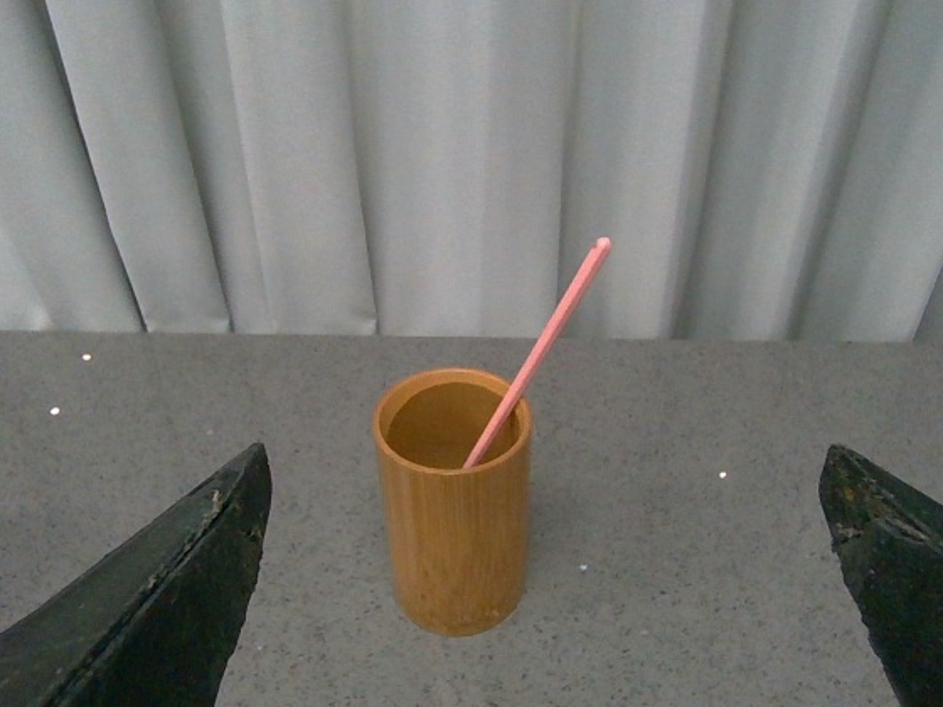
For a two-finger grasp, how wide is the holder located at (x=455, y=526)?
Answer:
around 75 millimetres
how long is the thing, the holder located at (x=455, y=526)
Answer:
around 150 millimetres
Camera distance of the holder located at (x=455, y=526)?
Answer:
around 332 millimetres
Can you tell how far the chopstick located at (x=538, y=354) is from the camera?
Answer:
around 343 millimetres
